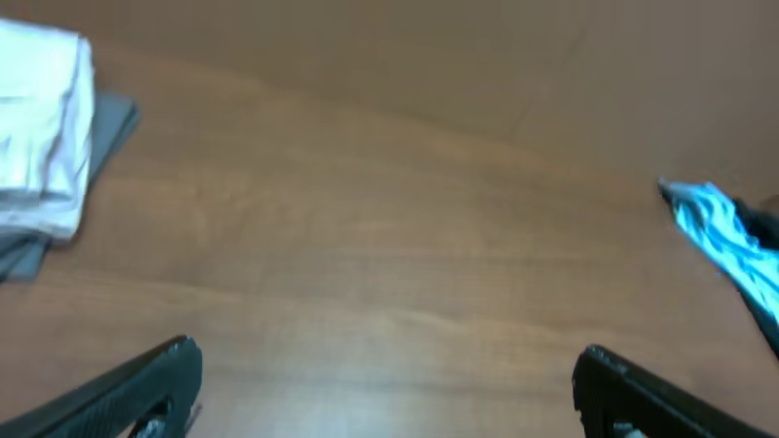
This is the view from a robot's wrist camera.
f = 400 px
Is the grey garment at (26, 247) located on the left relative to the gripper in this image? yep
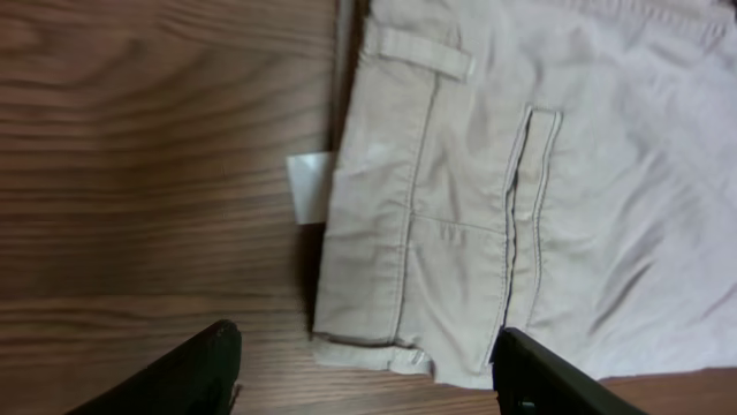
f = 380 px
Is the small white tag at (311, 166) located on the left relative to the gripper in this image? yep
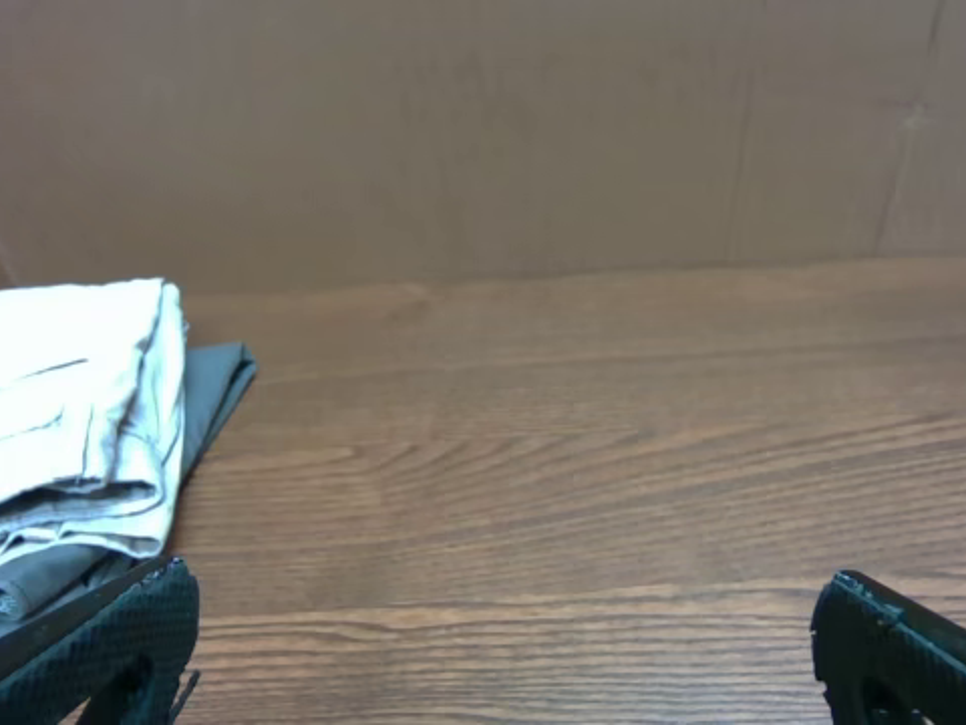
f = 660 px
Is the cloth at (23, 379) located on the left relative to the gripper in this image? yep
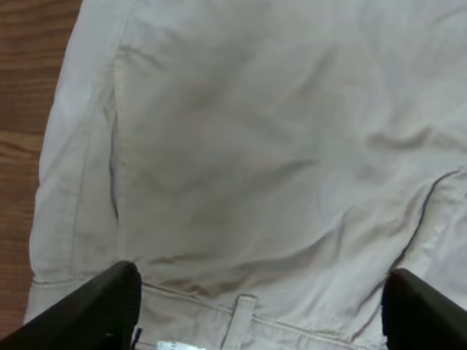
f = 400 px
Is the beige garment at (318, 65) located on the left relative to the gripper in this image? nope
